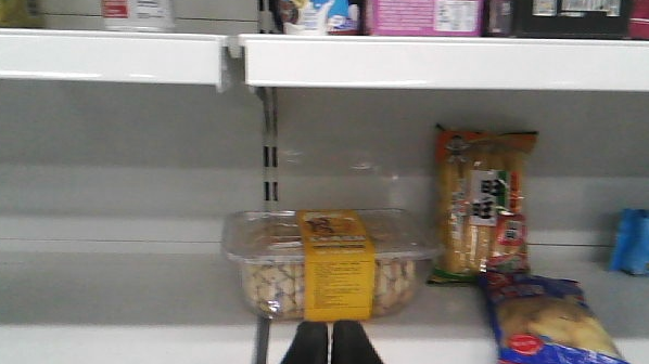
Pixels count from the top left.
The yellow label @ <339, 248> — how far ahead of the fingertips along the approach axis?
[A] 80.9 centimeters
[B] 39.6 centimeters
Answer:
B
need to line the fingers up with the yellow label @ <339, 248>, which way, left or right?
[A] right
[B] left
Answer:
A
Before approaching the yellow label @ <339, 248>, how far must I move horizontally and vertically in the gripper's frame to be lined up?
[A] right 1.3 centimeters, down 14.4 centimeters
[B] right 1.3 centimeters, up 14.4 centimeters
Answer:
A
